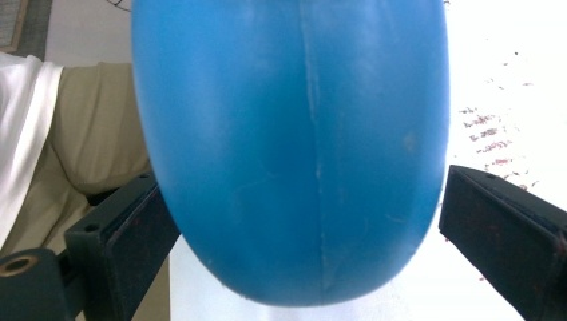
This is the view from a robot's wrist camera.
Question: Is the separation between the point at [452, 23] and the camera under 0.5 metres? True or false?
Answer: True.

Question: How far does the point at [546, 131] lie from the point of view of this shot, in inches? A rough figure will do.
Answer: 8

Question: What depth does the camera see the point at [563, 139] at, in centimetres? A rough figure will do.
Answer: 21

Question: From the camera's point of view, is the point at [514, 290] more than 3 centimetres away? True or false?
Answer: True.

